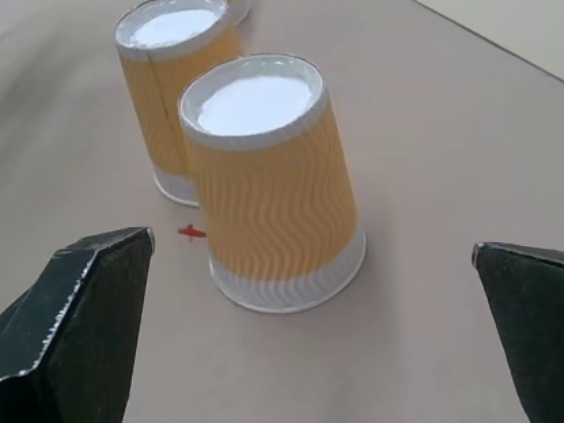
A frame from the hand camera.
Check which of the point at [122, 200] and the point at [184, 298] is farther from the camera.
the point at [122, 200]
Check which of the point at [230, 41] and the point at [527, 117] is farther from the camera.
the point at [527, 117]
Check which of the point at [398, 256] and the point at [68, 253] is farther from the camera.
the point at [398, 256]
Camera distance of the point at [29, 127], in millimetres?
approximately 347 mm
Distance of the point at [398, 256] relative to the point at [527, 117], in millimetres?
approximately 118 mm
